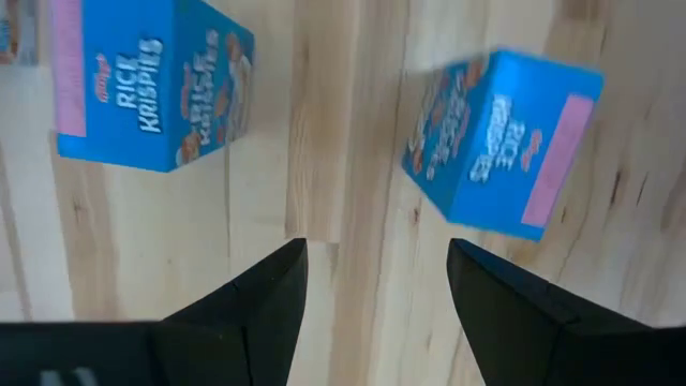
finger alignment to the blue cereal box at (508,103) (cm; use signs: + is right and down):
5.2, -4.2
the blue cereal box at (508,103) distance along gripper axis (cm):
4.1
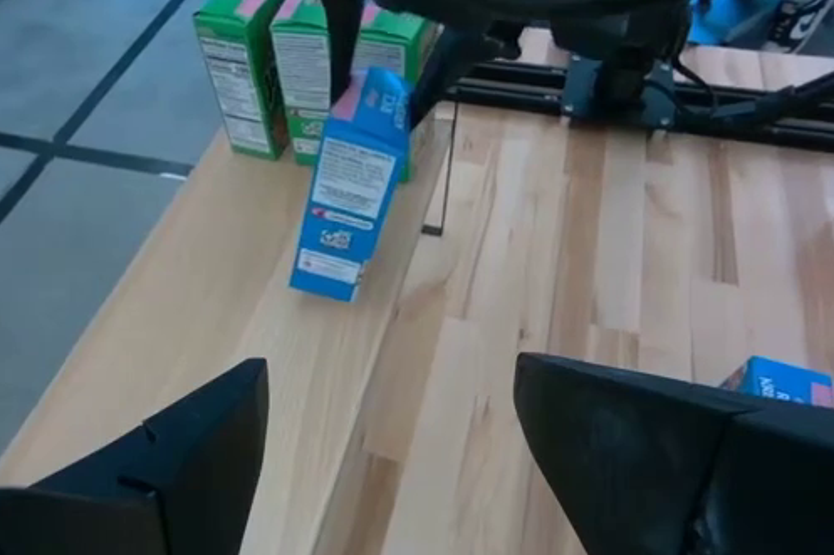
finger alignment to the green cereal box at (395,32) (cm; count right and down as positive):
2.3, -8.9
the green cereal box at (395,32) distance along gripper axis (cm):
26.9
